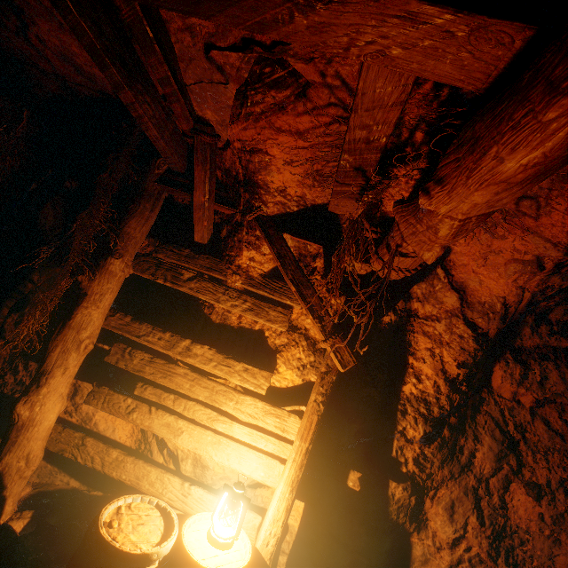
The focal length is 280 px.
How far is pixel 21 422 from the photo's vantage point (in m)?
2.74

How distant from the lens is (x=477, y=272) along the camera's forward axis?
2.79 meters

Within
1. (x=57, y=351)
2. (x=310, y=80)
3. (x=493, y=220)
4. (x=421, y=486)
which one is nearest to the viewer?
(x=310, y=80)

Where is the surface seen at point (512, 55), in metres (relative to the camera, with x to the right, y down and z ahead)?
(0.85, -0.85, 1.06)

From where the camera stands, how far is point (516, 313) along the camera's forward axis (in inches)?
116

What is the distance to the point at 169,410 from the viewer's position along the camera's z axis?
3.41 meters

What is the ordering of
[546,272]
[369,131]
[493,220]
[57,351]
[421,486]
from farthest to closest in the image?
[421,486]
[57,351]
[546,272]
[493,220]
[369,131]

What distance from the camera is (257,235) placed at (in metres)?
3.13

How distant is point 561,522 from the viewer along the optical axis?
2943mm

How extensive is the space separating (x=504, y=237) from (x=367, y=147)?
1568 millimetres

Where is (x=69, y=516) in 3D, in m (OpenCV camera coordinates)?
(-2.31, 2.50, 3.06)

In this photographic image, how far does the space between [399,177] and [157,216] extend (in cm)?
295

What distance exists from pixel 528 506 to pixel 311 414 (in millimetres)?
2595

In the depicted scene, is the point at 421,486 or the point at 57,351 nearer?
the point at 57,351

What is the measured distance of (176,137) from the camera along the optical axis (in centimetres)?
295

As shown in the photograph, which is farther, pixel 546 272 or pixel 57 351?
pixel 57 351

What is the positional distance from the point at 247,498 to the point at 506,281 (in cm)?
301

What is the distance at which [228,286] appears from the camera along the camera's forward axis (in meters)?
3.29

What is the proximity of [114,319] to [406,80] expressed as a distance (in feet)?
11.3

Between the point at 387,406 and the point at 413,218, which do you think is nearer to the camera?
the point at 413,218

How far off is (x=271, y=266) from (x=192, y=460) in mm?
2475

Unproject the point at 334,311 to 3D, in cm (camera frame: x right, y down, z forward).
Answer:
(54, 30, 307)

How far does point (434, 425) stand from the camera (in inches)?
120
